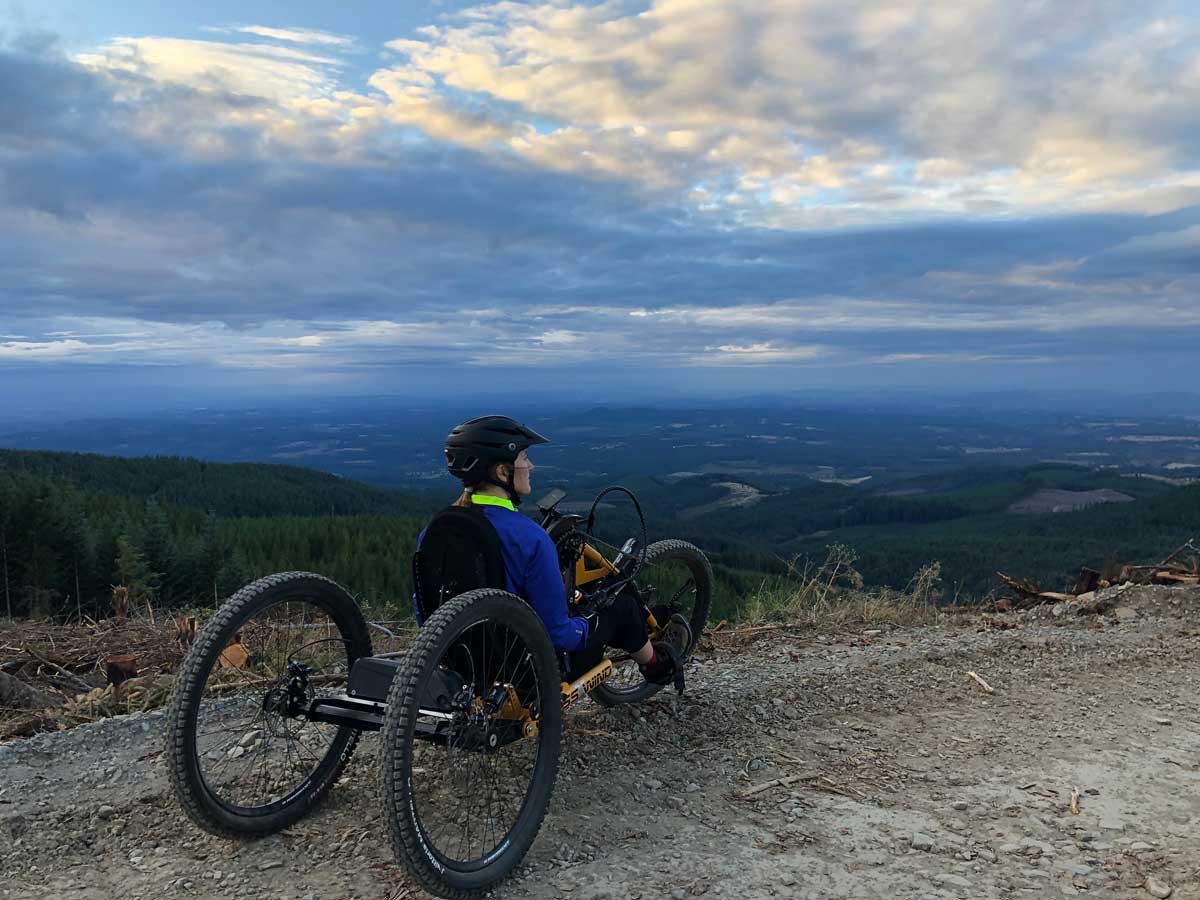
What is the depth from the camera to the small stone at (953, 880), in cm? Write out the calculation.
Opposite edges: (935, 876), (971, 885)
Actual size across the view ~ 17.5 cm
Apparent size = sqrt((971 - 935)**2 + (885 - 876)**2) = 37 px
Focal length ~ 740 px
Distance = focal length * actual size / apparent size = 740 * 17.5 / 37 = 350.0 cm
